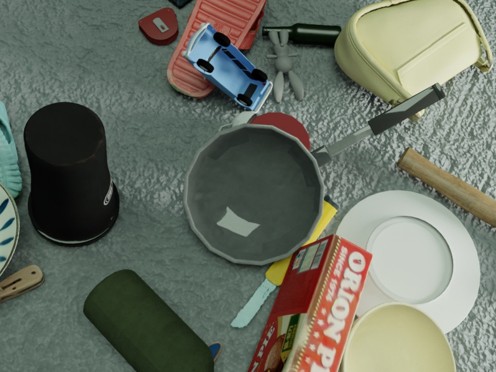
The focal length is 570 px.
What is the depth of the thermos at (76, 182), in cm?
64.0
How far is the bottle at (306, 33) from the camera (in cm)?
89.5
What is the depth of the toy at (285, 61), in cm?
85.7
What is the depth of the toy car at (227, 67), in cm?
78.8
